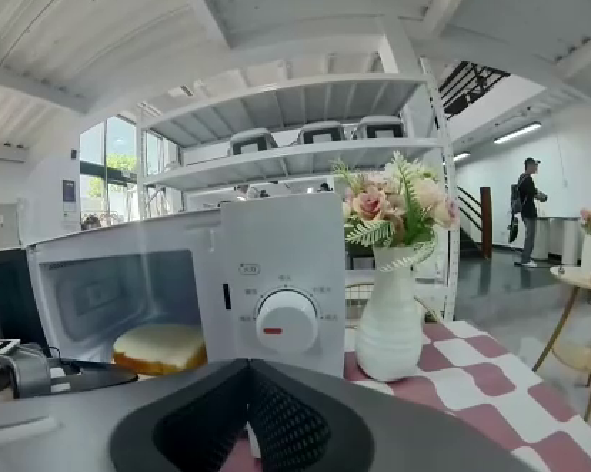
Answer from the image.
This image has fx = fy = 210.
**Question:** I'm wondering how far the spot at pixel [410, 160] is from the spot at pixel [408, 313]. I need it in centimeters. Roughly is fine.
**Answer:** About 153 centimeters

**Question:** Find the distance between the spot at pixel [190, 191] and the spot at pixel [112, 280]. I need it in centimeters. Roughly is fine.
**Answer:** About 166 centimeters

**Question:** By what amount is the spot at pixel [410, 160] deeper than the spot at pixel [397, 350], in centimeters? Roughly is fine.
**Answer:** About 122 centimeters

**Question:** Please identify which of the spot at pixel [190, 191] and the spot at pixel [267, 345] is nearest the camera.
**Answer:** The spot at pixel [267, 345]

